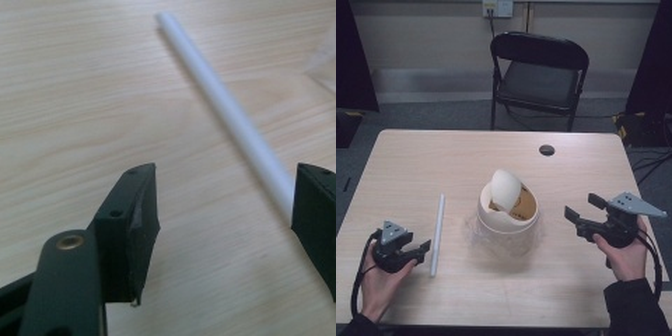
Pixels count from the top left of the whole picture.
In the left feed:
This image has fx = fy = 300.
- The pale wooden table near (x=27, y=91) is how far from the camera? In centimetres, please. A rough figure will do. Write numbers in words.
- eighteen centimetres
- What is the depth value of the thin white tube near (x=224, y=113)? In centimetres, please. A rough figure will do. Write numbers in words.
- seventeen centimetres
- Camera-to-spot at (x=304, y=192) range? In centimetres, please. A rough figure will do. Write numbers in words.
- nine centimetres
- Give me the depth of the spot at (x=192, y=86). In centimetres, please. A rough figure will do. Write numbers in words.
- eighteen centimetres
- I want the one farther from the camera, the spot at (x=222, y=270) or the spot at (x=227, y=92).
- the spot at (x=227, y=92)
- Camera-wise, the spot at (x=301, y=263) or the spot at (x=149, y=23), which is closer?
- the spot at (x=301, y=263)
